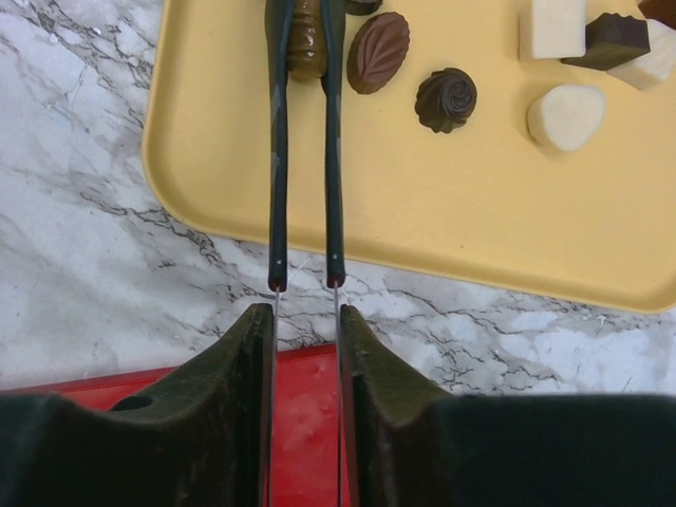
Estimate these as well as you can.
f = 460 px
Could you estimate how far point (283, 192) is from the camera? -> 14.5 cm.
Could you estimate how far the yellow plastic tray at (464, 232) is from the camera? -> 24.1 cm.
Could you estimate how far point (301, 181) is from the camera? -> 21.8 cm.
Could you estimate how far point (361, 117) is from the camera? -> 21.8 cm.
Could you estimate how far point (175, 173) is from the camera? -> 20.2 cm.
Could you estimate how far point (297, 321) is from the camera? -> 23.3 cm.
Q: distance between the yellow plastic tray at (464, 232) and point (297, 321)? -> 9.8 cm.
